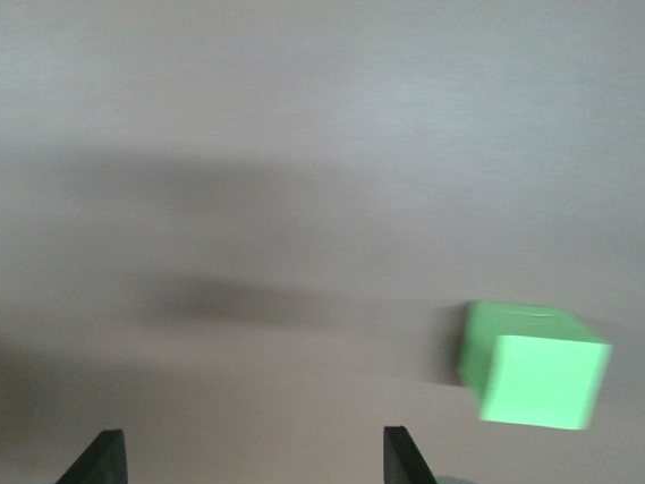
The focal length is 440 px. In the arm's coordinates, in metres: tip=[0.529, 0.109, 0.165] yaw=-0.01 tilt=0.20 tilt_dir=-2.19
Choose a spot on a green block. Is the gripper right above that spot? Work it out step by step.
Green block: at (533, 365)
Where the gripper would land: (293, 292)
Gap right in the picture ≈ 0.150 m
Gap up in the picture ≈ -0.025 m
Picture right, in the arm's axes = (cos(yaw), sin(yaw)) = (cos(-0.01), sin(-0.01)) = (1.000, -0.010)
Picture up, in the arm's axes = (-sin(yaw), cos(yaw)) = (0.010, 1.000)
Move = gap right × picture right + gap up × picture up = 0.150 × (1.000, -0.010) + (-0.025) × (0.010, 1.000) = (0.150, -0.027) m
Goal = tip + move = (0.529, 0.109) + (0.150, -0.027) = (0.679, 0.082) m
Length of the move = √(0.150² + (-0.027)²) = 0.152 m
Lined up (within 0.02 m)? 0.152 ≥ 0.02, so no
